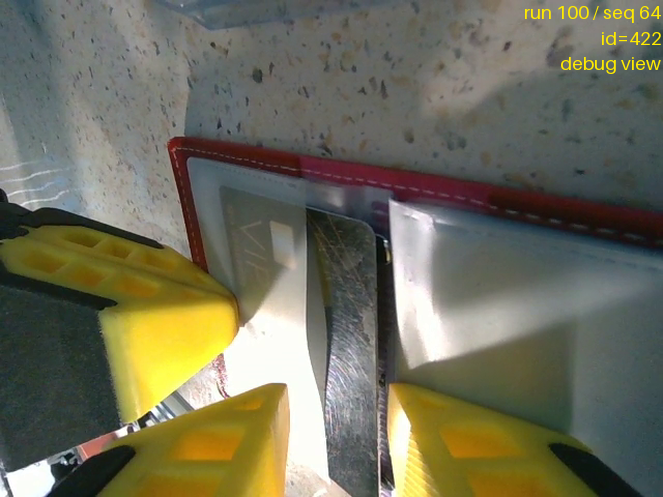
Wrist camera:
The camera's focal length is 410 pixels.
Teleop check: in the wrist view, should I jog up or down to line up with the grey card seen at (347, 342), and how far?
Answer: 0.4 inches up.
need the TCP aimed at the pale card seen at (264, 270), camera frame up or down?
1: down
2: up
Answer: 2
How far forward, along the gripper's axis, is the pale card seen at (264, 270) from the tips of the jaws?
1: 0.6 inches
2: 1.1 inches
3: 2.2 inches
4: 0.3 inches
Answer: 2
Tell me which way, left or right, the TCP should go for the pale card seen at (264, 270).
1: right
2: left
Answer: 2
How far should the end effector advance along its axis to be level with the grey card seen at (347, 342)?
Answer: 0.4 inches.
